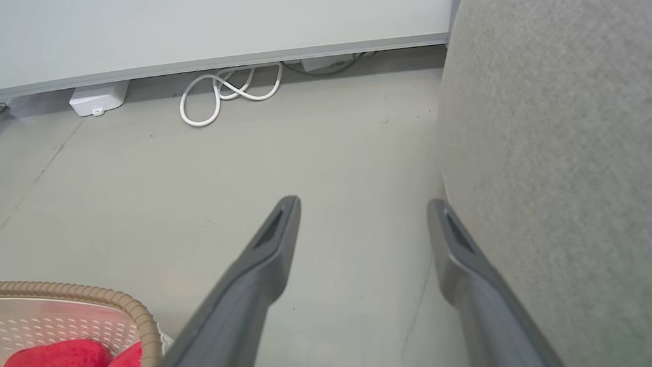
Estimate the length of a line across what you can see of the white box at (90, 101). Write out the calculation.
Physical size ≈ 10.2 cm
Edges: (70, 104), (125, 96)
Size in the image = √((125 - 70)² + (104 - 96)²) = 56 px
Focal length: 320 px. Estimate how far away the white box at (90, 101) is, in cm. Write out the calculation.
Distance from the camera = focal length · physical size / size in the image = 320 · 10.2 / 56 = 58.3 cm
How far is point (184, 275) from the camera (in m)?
0.398
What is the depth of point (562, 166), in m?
0.117
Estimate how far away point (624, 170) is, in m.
0.092
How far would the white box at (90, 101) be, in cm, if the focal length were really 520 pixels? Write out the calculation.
Distance from the camera = focal length · physical size / size in the image = 520 · 10.2 / 56 = 94.7 cm
